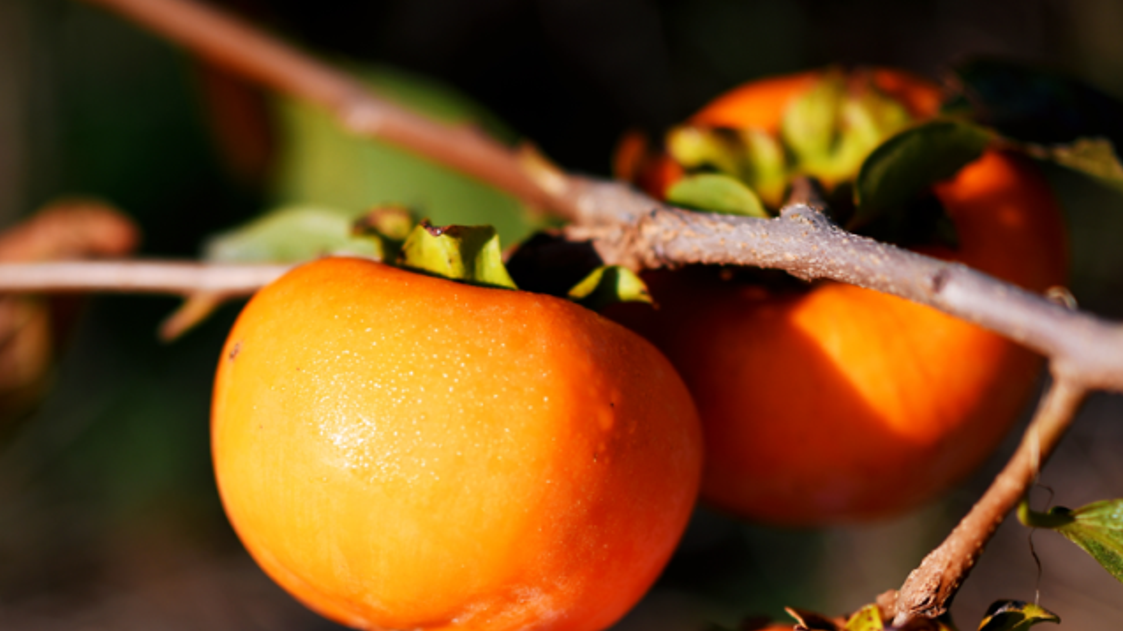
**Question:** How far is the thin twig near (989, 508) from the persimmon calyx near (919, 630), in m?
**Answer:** 0.020 m

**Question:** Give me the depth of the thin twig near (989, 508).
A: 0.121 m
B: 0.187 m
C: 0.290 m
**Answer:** B

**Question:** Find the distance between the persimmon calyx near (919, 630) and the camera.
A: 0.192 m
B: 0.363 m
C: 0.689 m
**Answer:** A

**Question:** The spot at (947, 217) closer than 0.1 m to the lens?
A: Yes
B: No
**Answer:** B

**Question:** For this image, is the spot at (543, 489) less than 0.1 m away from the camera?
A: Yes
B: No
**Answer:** B

